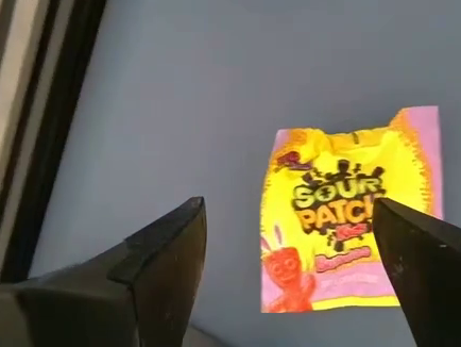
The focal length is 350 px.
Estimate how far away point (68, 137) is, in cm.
17.8
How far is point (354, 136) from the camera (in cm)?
13.4
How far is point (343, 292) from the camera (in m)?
0.140
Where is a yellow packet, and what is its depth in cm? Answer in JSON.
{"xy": [334, 170], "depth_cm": 13.0}
